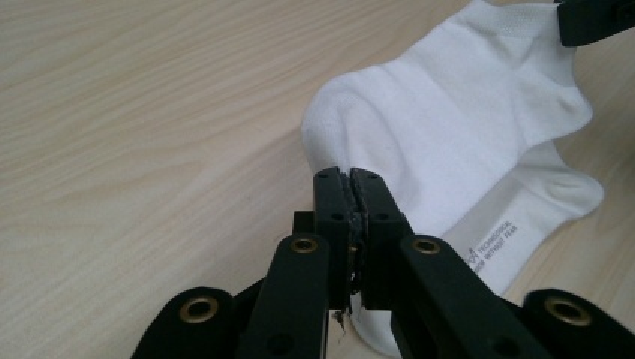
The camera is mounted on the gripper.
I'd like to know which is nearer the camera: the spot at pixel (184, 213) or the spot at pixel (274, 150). The spot at pixel (184, 213)
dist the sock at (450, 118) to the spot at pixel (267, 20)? 170 mm
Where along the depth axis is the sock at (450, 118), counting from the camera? 153 mm
